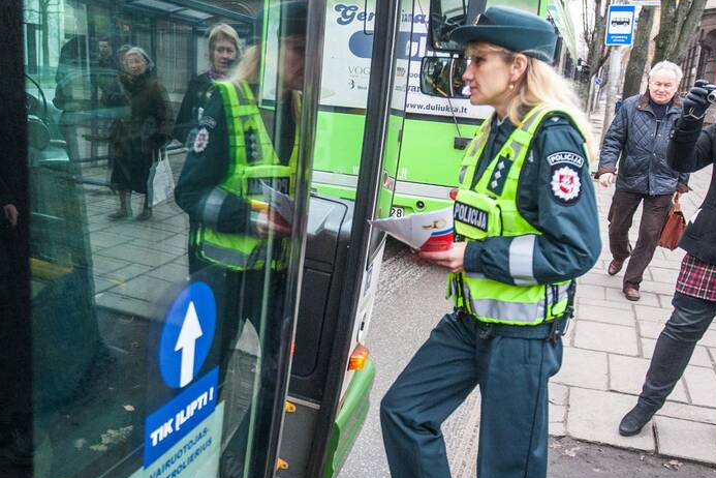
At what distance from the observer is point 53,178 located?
946 millimetres

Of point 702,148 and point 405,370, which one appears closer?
point 405,370

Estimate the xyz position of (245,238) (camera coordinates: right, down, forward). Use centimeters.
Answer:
(-23, 0, 147)

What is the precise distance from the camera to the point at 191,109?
1.21 metres

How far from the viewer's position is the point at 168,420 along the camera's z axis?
1.28 metres

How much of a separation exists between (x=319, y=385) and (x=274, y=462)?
91 centimetres

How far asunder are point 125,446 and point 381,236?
72.5 inches

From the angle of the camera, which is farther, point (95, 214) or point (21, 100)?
point (95, 214)

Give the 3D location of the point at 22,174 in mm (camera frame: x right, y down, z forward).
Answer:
(-401, -77, 868)

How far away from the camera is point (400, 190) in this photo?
740 cm

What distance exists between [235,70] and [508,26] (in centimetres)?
107

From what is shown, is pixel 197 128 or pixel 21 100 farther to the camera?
pixel 197 128

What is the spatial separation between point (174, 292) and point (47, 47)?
18.6 inches

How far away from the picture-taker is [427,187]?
7.26 m

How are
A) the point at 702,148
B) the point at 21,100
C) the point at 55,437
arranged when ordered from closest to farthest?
the point at 21,100 < the point at 55,437 < the point at 702,148

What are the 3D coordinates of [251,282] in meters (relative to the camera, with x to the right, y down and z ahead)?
(-0.22, 0.09, 1.52)

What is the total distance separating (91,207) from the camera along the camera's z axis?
40.7 inches

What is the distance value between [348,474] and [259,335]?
192 centimetres

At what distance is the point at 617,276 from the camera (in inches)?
284

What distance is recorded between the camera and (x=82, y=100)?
0.98 m

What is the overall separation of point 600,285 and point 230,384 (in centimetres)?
587

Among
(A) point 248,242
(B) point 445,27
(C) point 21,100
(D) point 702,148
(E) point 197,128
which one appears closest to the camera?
(C) point 21,100

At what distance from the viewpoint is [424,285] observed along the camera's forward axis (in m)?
6.68
